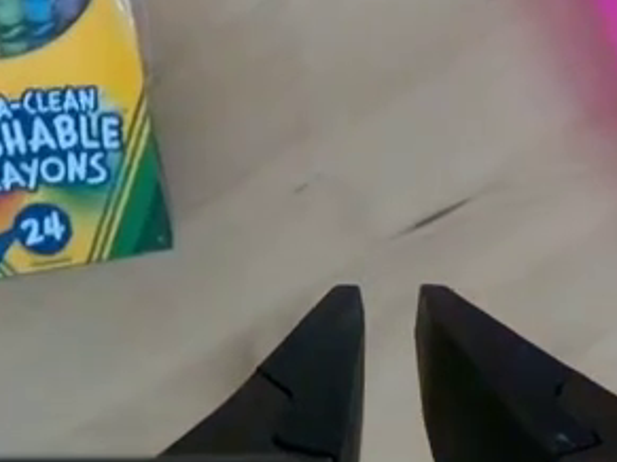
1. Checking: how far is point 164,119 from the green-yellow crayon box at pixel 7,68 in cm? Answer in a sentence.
Point 164,119 and the green-yellow crayon box at pixel 7,68 are 5.4 centimetres apart.
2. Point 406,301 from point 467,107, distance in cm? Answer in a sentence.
The estimated distance from point 467,107 to point 406,301 is 7.8 centimetres.
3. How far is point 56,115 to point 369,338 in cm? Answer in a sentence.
A string stretched from point 56,115 to point 369,338 would measure 14.3 centimetres.
